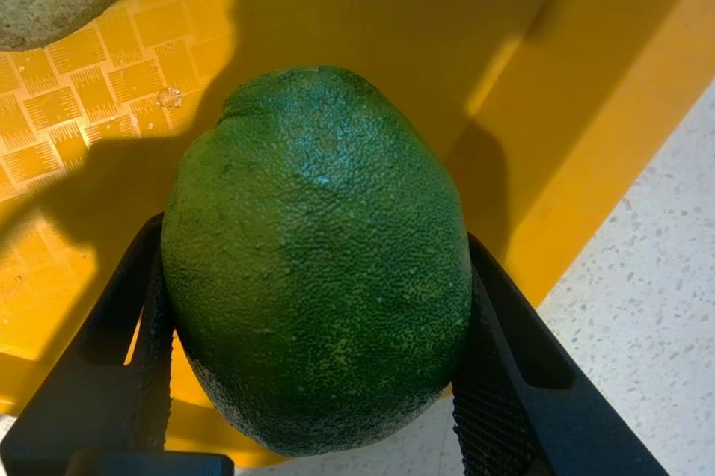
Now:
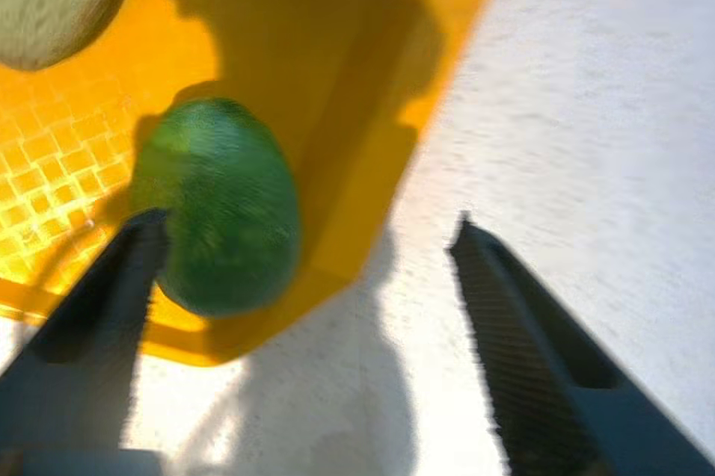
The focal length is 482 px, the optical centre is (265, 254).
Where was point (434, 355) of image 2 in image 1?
hidden
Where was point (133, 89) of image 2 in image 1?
[184, 78]
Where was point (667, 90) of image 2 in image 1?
out of view
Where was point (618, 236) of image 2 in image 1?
out of view
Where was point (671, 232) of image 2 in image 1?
out of view
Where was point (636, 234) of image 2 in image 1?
out of view
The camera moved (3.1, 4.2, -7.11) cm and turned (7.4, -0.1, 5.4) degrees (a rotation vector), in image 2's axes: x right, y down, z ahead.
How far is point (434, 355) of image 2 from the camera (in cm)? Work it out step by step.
Same point in image 1: hidden, so can't triangulate
Estimated depth ≈ 28.4 cm
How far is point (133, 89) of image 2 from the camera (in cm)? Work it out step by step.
Same point in image 1: (184, 78)
Lens distortion: small
Corrected for the turn = (184, 78) rotated by (-7.4, 0.1, -5.4) degrees = (175, 154)
Shift in y = 154 - 89 = 65 px
Pixels from centre = 154 - 254 = -100 px
Depth = (focal length · move down - pixels from centre · move ahead) / shift = (482 · 4.2 - (-100) · (-7.11)) / 65 = (2024.4 - 711) / 65 = 1313.4 / 65 = 20.2 cm
